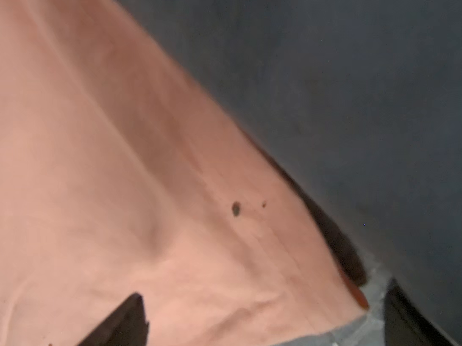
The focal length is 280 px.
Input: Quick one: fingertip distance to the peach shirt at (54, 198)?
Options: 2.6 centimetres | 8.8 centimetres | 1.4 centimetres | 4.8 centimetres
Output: 8.8 centimetres
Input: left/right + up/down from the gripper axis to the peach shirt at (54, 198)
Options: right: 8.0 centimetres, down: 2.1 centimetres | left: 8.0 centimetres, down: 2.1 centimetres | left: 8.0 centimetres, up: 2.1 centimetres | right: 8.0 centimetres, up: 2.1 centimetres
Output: left: 8.0 centimetres, up: 2.1 centimetres
